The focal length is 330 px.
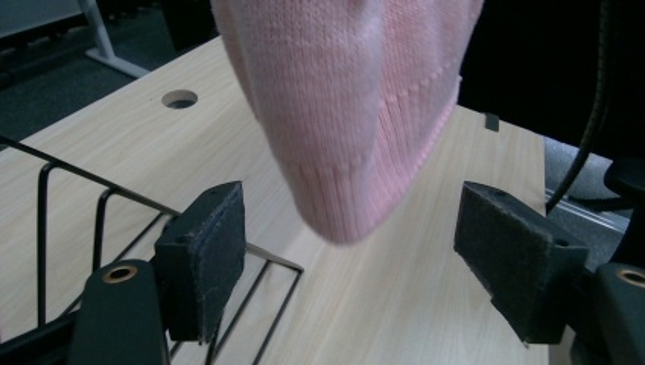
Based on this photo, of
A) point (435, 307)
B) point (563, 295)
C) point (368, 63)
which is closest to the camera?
point (563, 295)

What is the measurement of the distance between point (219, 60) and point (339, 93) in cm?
53.3

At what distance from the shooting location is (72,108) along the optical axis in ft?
4.795

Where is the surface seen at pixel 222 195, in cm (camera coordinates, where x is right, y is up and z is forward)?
(-2.7, -0.3, 8.9)

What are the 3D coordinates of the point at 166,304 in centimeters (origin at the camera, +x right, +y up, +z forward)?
(-3.3, -2.6, 6.9)

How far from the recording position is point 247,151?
42.4 cm

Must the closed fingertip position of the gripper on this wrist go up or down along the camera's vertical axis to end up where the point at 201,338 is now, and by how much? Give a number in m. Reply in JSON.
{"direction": "down", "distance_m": 0.027}

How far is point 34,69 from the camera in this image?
161.0cm

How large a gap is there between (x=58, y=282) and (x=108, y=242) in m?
0.048

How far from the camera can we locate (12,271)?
28.6cm

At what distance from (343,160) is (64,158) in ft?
1.334

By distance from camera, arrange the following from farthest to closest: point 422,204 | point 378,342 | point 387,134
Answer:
point 422,204 → point 378,342 → point 387,134

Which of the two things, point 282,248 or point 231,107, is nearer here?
point 282,248

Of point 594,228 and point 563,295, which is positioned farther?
point 594,228

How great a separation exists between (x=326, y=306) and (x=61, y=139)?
0.376m

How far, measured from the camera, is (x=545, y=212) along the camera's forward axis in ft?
1.369

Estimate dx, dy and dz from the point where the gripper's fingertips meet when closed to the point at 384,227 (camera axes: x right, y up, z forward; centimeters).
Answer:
(5.9, -4.2, 25.5)

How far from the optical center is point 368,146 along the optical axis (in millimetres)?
115

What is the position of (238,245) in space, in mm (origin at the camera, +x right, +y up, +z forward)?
(-24, -18, 94)

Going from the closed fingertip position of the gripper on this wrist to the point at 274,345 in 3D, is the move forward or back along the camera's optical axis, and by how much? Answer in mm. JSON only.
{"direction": "forward", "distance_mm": 159}

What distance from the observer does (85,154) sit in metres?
0.387

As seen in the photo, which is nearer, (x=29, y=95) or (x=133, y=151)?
(x=133, y=151)

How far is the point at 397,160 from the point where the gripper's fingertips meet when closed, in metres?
0.041

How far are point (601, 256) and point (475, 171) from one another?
1.133 m

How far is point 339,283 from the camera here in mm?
316

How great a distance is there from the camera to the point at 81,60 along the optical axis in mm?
1715

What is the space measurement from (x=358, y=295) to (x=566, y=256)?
10.44 inches
